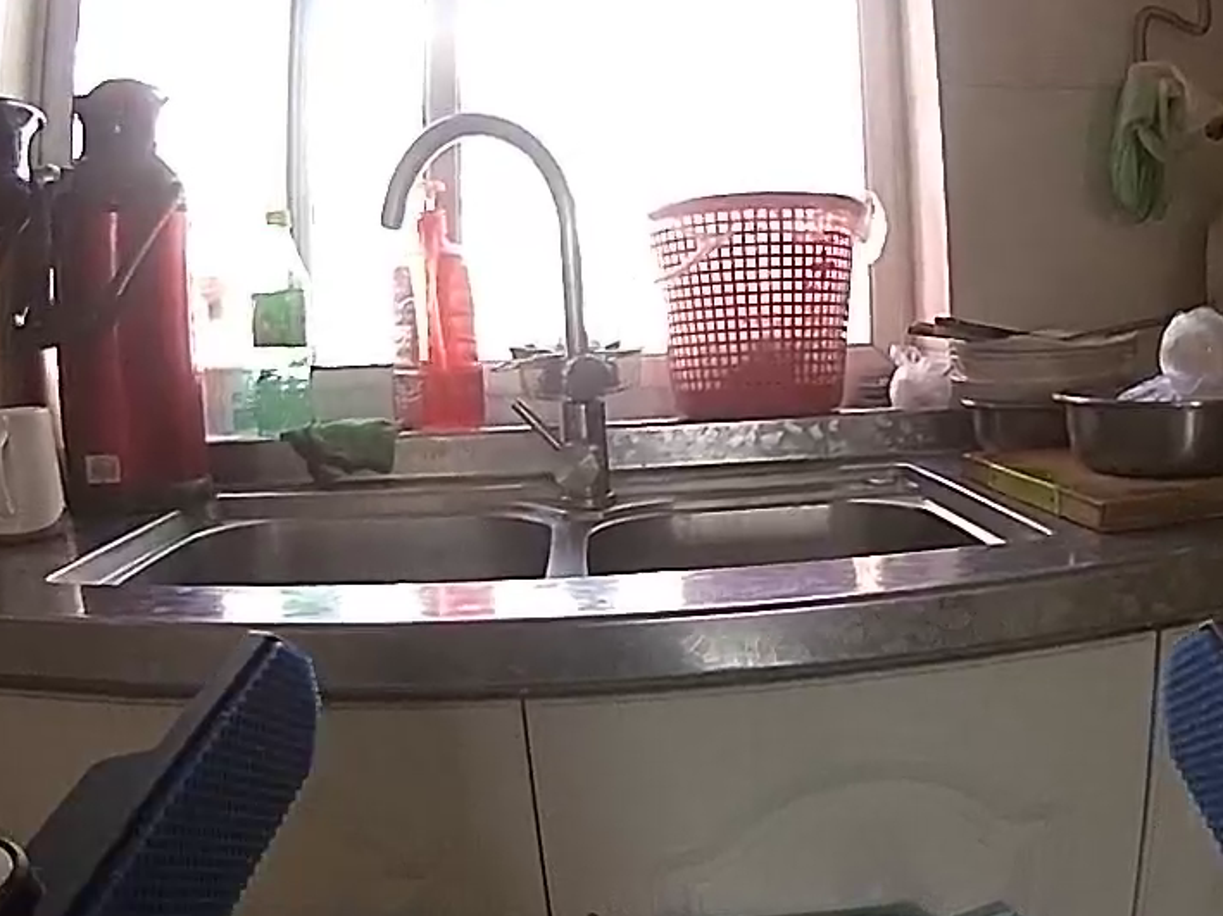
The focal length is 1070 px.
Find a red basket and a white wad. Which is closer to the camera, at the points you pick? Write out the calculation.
Red basket: at (758, 306), depth ≈ 106.9 cm
White wad: at (1197, 352), depth ≈ 77.5 cm
Depths: 77.5 < 106.9
Closer to the camera: white wad
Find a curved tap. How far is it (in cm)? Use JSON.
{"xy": [571, 269], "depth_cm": 96.8}
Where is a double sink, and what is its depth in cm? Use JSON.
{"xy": [556, 539], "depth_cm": 87.6}
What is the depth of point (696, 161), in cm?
125.5
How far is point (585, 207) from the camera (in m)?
1.24
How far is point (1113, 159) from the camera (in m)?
1.13
